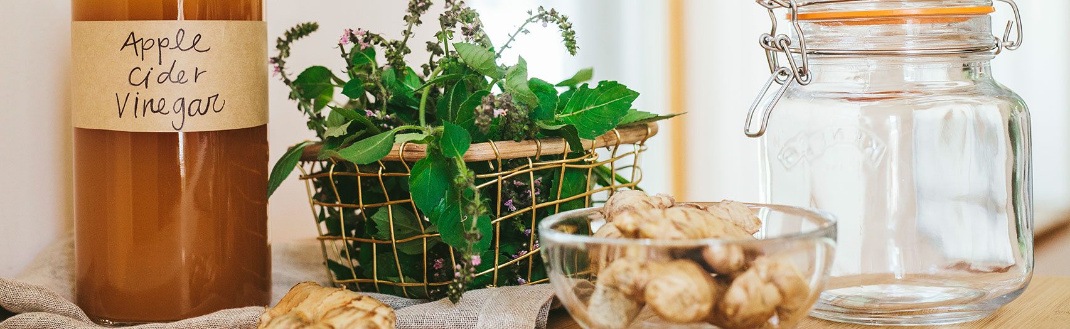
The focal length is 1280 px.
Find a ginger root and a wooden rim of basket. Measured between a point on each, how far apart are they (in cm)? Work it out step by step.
Ginger root: at (675, 224), depth ~ 50.3 cm
Wooden rim of basket: at (516, 148), depth ~ 60.5 cm
Difference in the image plane ~ 7.1 cm
Depth difference = 60.5 - 50.3 = 10.2 cm
Straight-line distance = sqrt(difference in the image plane**2 + depth difference**2) = sqrt(7.1**2 + 10.2**2) = 12.4 cm
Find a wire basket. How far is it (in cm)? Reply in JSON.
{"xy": [508, 184], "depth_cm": 62.7}
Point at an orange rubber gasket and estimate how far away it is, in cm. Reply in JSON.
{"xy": [899, 12], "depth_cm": 58.9}
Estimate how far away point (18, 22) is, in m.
0.671
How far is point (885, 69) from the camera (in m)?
0.620
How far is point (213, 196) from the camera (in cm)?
62.0
